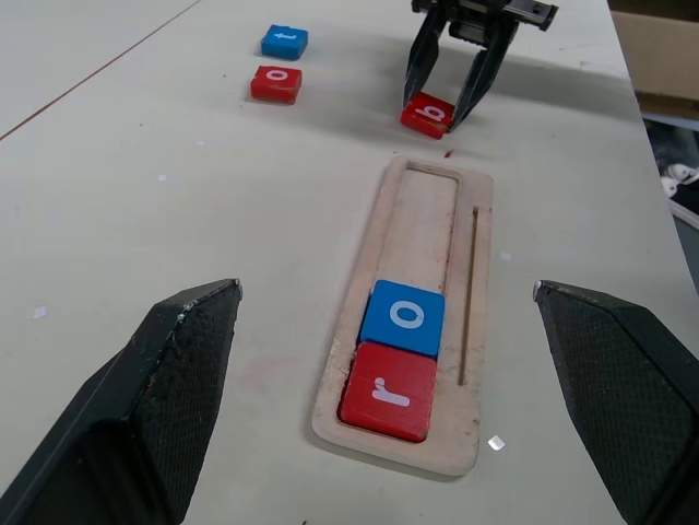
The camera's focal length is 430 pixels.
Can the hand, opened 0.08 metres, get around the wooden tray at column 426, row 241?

Yes

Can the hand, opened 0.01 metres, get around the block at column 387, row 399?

No

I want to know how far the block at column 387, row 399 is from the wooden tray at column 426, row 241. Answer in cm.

Close to 9.3 centimetres.

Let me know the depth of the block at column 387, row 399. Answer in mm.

153 millimetres from the camera.

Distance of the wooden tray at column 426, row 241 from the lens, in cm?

Depth: 21.9 centimetres.

